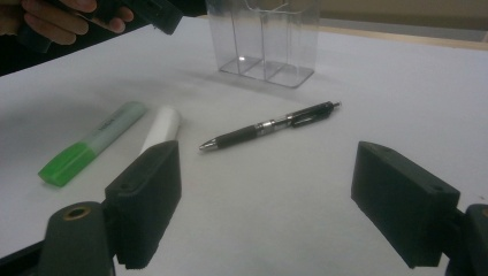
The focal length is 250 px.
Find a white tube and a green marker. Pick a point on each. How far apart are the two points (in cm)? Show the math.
White tube: pixel (161, 129), depth ≈ 22.6 cm
Green marker: pixel (92, 143), depth ≈ 23.7 cm
Difference across the image ≈ 7.1 cm
Depth difference = 23.7 − 22.6 = 1.1 cm
Straight-line distance = √(difference across the image² + depth difference²) = √(7.1² + 1.1²) = 7.2 cm
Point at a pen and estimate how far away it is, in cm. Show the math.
Pixel: (271, 128)
Edge pixels: (201, 149), (338, 106)
Size in pixels = √((338 − 201)² + (149 − 106)²) = 144 px
Physical size ≈ 14.7 cm
Distance = focal length × physical size ÷ size in pixels = 250 × 14.7 ÷ 144 = 25.5 cm
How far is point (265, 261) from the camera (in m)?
0.150
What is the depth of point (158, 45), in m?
0.476
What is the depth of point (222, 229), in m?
0.169
